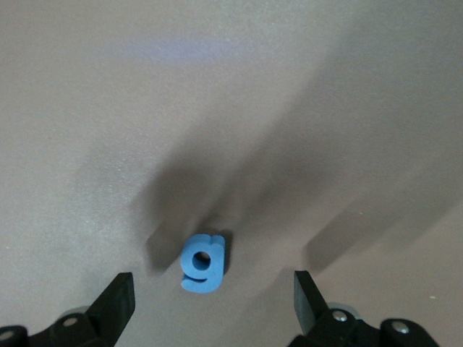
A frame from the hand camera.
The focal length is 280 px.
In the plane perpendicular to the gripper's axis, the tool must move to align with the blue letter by 6 mm left and 15 mm up.
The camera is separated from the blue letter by 158 mm.
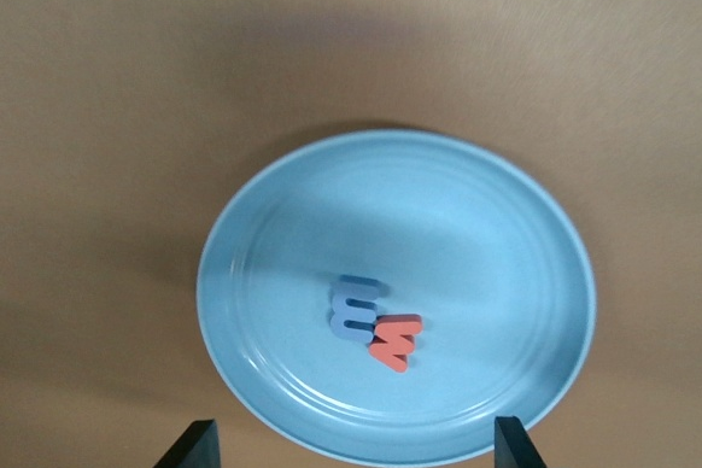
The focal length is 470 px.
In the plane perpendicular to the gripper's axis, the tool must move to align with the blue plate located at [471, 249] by 53 mm right and 54 mm up.
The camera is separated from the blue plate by 235 mm.
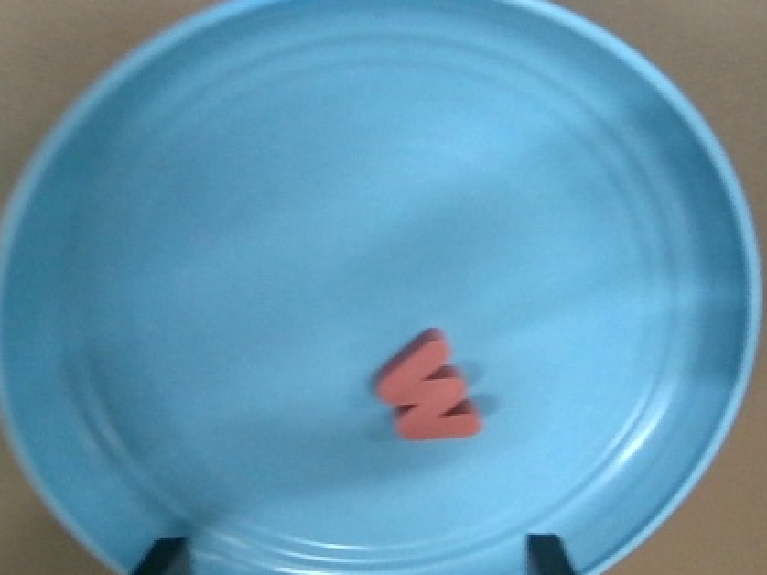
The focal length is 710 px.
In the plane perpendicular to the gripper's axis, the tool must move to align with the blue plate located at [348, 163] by 4 mm left and 92 mm up.
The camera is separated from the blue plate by 179 mm.
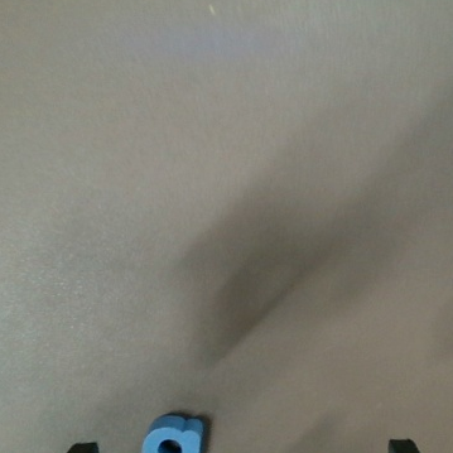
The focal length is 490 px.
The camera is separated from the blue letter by 211 mm.
